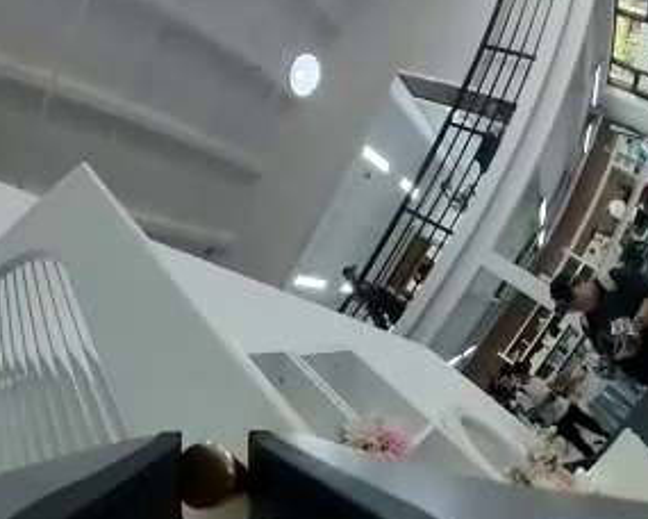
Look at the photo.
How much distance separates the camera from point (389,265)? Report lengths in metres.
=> About 4.63 m
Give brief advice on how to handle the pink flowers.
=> Hold gently, avoid crushing the petals
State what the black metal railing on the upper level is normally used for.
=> Keeping people from falling
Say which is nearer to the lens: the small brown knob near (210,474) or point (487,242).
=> The small brown knob near (210,474)
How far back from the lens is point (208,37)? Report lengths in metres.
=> About 3.56 m
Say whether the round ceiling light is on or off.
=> On
